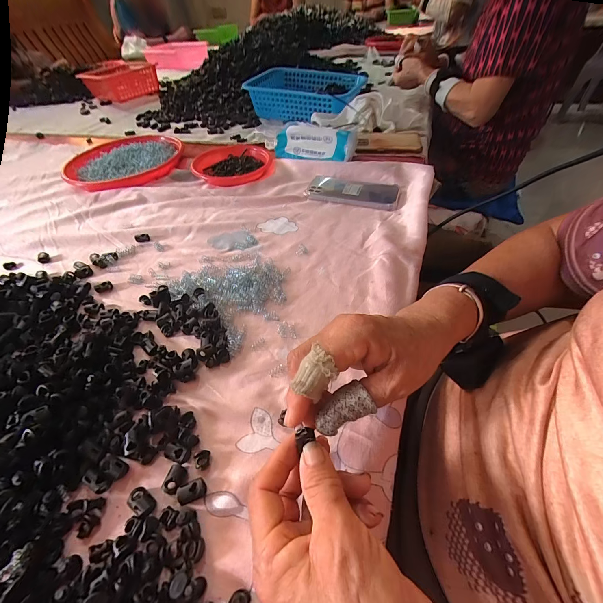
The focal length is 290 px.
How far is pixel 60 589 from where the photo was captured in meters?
0.188

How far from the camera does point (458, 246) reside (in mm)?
1009

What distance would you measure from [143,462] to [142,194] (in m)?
0.503

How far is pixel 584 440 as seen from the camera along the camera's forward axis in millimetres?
168

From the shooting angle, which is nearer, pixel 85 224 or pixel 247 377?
pixel 247 377

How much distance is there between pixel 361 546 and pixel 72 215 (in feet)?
2.172

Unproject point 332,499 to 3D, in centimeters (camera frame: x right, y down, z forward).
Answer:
(1.7, 10.8, 15.9)

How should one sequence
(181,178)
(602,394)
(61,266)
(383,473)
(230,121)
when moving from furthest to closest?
1. (230,121)
2. (181,178)
3. (61,266)
4. (383,473)
5. (602,394)

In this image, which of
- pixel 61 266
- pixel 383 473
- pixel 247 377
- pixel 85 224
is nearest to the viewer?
pixel 383 473

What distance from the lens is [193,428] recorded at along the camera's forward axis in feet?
0.858

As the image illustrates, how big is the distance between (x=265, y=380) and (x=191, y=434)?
0.260 ft

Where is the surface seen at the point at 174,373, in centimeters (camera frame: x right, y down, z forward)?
(-12.5, 7.1, 28.7)

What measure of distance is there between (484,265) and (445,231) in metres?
0.776

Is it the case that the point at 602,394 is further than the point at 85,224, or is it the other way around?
the point at 85,224

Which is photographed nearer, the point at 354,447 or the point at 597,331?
the point at 597,331

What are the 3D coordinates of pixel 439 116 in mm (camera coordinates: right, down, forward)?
(365, -488, 771)

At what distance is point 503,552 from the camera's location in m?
0.190

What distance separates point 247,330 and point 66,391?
6.88 inches

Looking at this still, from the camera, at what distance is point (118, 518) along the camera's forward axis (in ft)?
0.726

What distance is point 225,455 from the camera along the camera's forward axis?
0.246 meters

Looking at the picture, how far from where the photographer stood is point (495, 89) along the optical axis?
2.137ft

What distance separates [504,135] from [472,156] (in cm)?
8.2

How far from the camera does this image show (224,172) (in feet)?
2.042
